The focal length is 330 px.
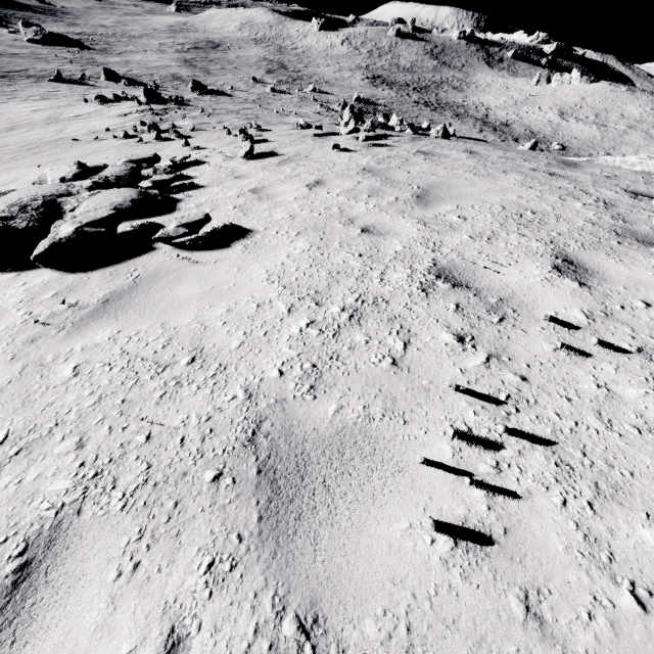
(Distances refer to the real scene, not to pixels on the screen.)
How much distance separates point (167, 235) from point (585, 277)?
4.25m

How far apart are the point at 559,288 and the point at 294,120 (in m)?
25.0

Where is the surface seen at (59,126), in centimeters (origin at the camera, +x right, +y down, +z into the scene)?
(-1502, -1128, 1838)

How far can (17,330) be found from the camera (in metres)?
2.91

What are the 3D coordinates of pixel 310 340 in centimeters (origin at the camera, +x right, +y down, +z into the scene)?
(-12, 10, 240)

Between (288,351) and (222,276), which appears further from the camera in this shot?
(222,276)

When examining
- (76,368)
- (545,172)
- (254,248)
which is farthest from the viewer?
(545,172)

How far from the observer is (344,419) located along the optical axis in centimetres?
182

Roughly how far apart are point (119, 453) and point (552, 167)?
7945 mm

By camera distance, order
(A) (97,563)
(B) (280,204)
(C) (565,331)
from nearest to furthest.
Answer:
1. (A) (97,563)
2. (C) (565,331)
3. (B) (280,204)

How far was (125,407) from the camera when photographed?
2.06 meters

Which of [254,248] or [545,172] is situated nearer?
[254,248]

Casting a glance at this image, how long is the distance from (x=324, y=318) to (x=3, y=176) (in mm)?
13668

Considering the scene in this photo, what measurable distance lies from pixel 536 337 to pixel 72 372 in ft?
10.8

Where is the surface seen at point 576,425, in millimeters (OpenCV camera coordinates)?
(1266, 500, 1657)

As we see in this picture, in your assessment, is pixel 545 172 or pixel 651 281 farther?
pixel 545 172

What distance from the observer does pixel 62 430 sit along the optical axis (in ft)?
6.43

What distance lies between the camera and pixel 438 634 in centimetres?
110

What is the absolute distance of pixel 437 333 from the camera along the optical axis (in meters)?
2.32

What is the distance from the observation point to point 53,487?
1.67m

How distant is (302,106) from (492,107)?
129 feet

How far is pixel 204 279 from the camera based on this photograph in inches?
132

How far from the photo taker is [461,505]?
1414 millimetres
